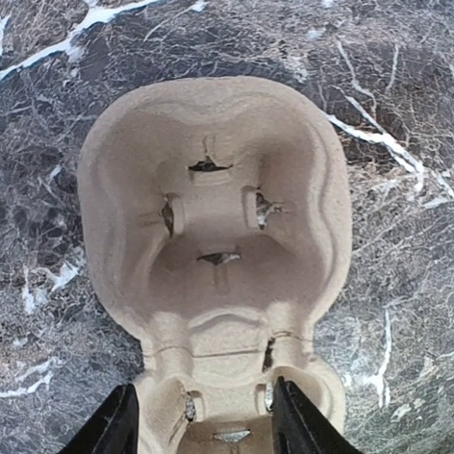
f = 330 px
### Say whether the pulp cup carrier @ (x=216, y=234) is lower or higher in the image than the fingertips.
higher

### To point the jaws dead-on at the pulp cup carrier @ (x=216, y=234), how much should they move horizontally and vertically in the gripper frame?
right by 0.6 centimetres, then up by 1.5 centimetres

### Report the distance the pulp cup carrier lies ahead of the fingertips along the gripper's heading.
roughly 8.6 centimetres

